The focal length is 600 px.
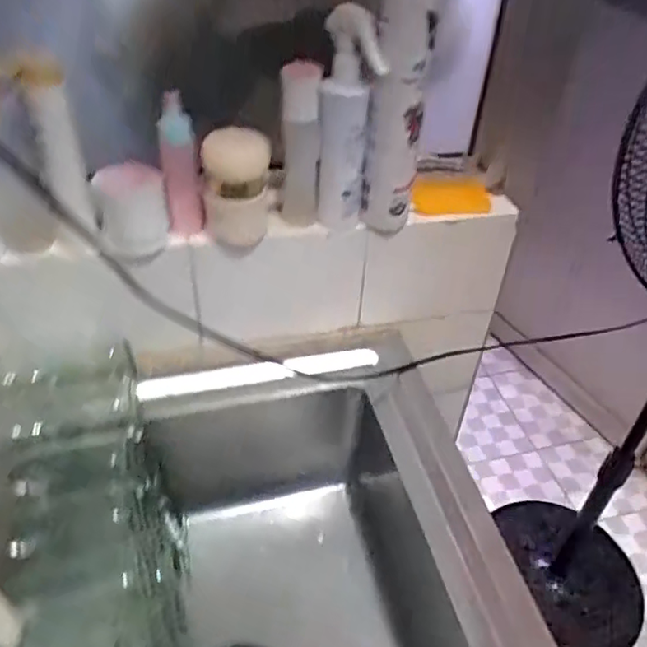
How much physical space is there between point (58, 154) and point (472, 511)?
1.776 feet

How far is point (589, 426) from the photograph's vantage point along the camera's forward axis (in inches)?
67.92

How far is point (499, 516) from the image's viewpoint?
4.759 feet

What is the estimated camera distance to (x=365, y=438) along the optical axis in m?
0.806

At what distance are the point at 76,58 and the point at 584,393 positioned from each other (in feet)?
5.149

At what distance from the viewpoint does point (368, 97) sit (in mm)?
610

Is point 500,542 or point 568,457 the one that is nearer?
point 500,542

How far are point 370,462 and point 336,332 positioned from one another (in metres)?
0.197

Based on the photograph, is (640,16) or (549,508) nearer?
(640,16)

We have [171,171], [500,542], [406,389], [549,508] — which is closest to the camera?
[500,542]

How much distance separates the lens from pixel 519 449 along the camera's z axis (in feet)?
5.388

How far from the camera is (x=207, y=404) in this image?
758 millimetres

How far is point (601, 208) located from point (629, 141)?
0.329 metres

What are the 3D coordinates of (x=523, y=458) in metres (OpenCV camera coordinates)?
(0.549, 0.372, 1.611)

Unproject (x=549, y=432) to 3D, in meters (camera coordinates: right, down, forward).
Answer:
(0.669, 0.323, 1.734)

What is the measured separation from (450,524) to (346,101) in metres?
0.443

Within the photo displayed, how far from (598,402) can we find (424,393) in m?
1.169

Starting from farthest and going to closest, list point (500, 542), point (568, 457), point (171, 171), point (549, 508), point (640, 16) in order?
1. point (568, 457)
2. point (549, 508)
3. point (171, 171)
4. point (500, 542)
5. point (640, 16)

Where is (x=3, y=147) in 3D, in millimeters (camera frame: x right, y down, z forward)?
(-293, -161, 570)

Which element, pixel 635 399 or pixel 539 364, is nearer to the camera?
pixel 635 399

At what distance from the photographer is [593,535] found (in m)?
1.376

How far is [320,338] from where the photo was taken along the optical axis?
0.777 meters

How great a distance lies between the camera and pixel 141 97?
0.590 metres
